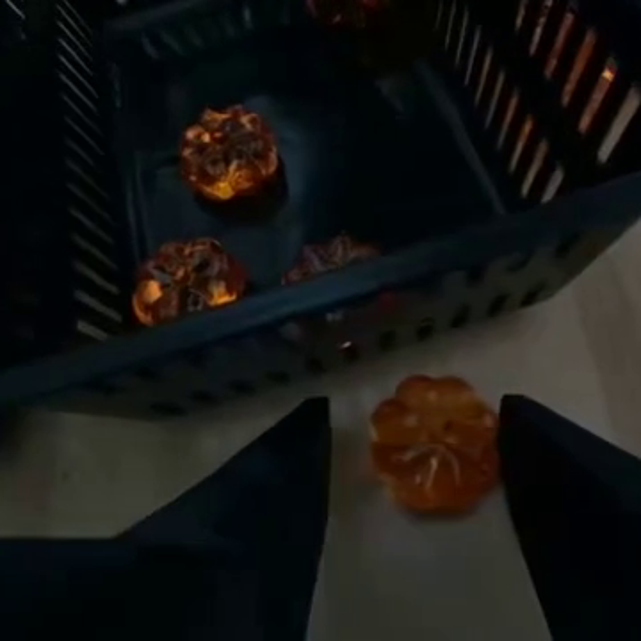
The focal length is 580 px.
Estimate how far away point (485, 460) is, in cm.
9.9
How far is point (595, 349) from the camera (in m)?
0.115
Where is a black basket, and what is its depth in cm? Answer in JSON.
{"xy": [485, 157], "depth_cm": 13.3}
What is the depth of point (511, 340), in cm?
11.8
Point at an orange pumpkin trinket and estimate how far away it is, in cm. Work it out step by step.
Position in the image: (232, 162)
Endpoints: (181, 164), (274, 141)
Size in pixels = √((274 − 181)² + (164 − 141)²) = 96 px
Actual size ≈ 2.3 cm
Distance from the camera = focal length × actual size ÷ size in pixels = 580 × 2.3 ÷ 96 = 13.9 cm
